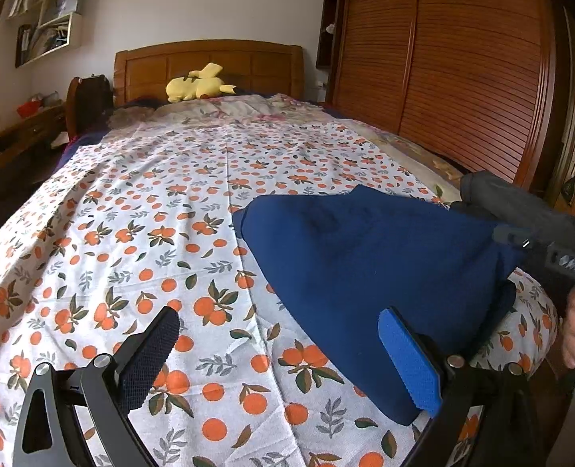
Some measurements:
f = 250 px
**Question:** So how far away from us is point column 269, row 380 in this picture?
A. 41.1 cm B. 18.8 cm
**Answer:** B

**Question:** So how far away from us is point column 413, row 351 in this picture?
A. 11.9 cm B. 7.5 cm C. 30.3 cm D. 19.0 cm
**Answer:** B

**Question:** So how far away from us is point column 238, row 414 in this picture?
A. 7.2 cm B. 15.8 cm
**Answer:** B

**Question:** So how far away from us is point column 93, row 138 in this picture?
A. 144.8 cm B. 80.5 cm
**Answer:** B

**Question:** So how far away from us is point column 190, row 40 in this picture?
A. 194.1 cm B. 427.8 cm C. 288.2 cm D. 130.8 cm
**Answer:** D

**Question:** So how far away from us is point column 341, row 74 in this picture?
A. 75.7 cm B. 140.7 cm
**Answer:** B

